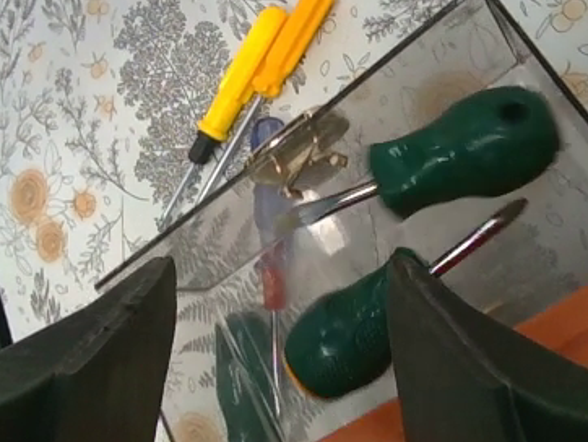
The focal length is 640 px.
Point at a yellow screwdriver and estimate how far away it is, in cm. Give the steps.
Location: (237, 83)
Endpoints: (161, 229), (278, 7)
Span in pixels = √((278 − 161)² + (229 − 7)²) = 251 px
Physical span ≈ 14.9 cm
Depth = focal length × physical span / span in pixels = 640 × 14.9 / 251 = 38.0 cm
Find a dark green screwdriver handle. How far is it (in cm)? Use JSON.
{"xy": [492, 142], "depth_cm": 18.4}
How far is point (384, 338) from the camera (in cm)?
20.9
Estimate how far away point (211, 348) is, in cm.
36.6
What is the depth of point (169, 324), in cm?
14.3
